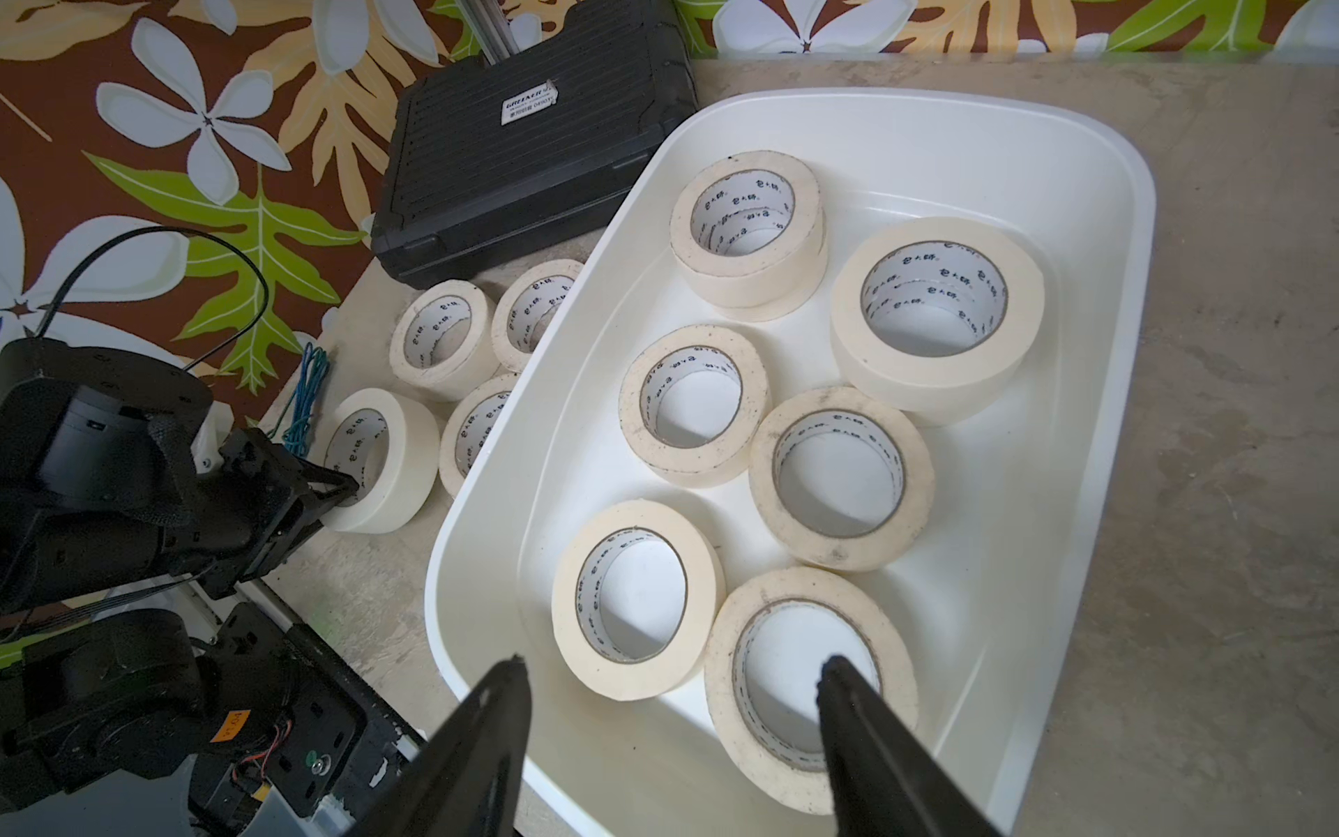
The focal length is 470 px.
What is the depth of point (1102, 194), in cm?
28.3
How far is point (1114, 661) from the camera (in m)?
0.260
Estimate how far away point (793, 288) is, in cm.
36.5
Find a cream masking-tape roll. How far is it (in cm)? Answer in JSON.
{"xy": [797, 617], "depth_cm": 30.9}
